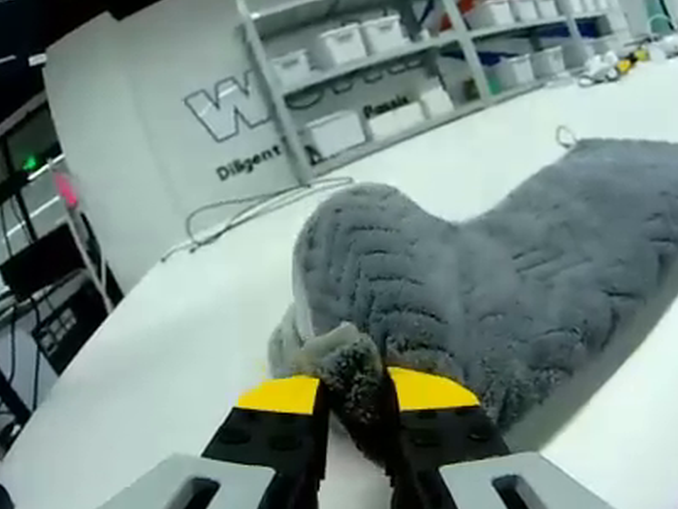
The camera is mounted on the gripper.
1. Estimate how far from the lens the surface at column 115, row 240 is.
About 231.6 cm.
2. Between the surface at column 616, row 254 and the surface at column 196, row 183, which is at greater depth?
The surface at column 196, row 183.
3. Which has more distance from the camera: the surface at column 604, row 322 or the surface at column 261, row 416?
The surface at column 604, row 322.
